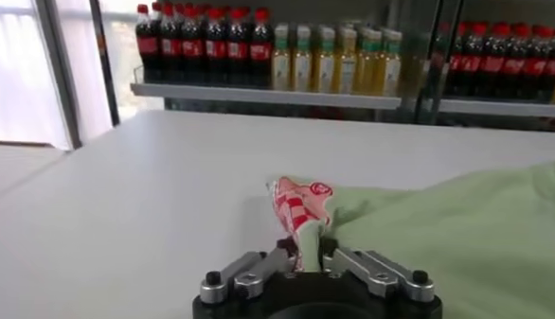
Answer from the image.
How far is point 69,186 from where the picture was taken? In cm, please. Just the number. 30.3
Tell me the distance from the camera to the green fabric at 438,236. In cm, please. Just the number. 23.7
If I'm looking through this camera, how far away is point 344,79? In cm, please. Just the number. 102.3
